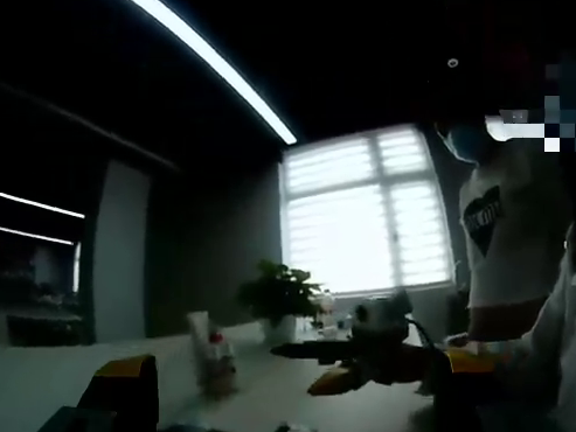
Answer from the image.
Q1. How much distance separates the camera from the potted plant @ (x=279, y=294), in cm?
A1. 99.1 cm.

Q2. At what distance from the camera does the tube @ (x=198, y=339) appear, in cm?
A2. 43.6 cm.

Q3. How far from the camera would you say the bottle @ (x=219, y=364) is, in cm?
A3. 42.3 cm.

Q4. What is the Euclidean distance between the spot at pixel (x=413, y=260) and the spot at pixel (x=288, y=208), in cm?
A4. 149.0 cm.

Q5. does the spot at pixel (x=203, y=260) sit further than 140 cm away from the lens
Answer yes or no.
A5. Yes.

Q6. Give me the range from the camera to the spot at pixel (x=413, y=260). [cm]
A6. 219.3 cm.

